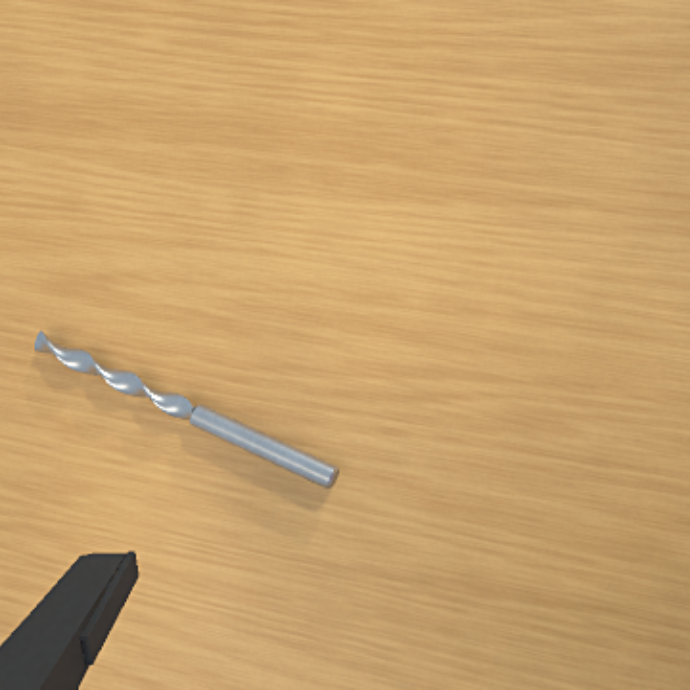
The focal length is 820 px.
1. How far must I push the gripper forward so the fingertips line up with the drill bit, in meters?
0.043 m
2. Would the gripper still be short of point [330, 271] after advancing 0.11 m in the direction it points?
No
3. How far does point [518, 37] sit from the gripper fingertips, in meters?
0.105 m
4. quick check: the drill bit left or right of the tool tip
Left
5. What is the fingertip distance to point [635, 64], in meters?
0.103 m
6. I want to point straight at point [330, 271]. In my camera view, up or down?
Up
